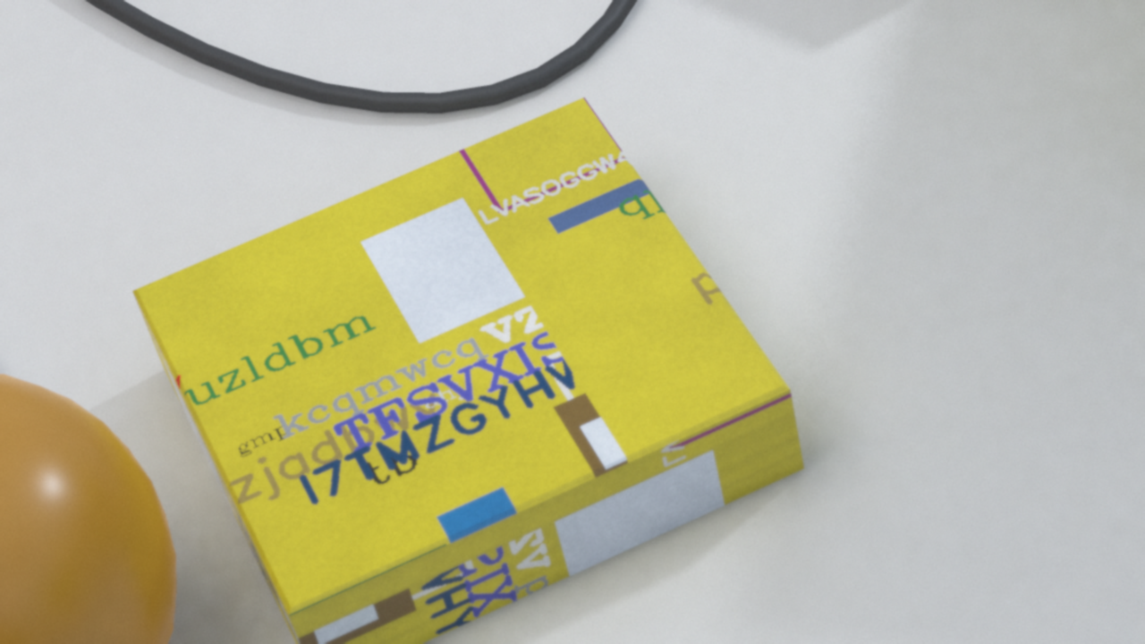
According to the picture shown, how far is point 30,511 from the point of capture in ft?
1.456

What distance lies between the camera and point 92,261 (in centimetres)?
56.4

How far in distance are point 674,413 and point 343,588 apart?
0.201 ft

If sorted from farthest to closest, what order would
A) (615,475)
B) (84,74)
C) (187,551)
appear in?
(84,74) → (187,551) → (615,475)

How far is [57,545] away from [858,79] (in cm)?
19.4

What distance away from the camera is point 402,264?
0.517m

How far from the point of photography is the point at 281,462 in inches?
19.30

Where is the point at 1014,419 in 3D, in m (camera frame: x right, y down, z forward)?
(0.075, 0.016, 0.498)

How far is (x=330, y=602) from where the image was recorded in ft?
1.543

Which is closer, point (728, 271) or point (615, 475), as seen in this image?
point (615, 475)

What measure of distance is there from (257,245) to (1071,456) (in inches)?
5.84

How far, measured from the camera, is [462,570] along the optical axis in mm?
478

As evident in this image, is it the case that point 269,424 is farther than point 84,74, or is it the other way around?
point 84,74

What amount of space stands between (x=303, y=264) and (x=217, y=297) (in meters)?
0.016

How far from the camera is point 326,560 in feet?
1.555

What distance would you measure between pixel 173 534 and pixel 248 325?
0.039 m

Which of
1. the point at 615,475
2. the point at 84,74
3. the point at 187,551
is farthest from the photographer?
the point at 84,74

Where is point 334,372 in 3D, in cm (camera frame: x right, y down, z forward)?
(-4.1, 0.9, 50.2)

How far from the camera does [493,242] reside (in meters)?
0.517

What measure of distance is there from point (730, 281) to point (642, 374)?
48mm

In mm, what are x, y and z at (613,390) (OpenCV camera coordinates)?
(7, 11, 489)

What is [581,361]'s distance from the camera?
49.4 cm
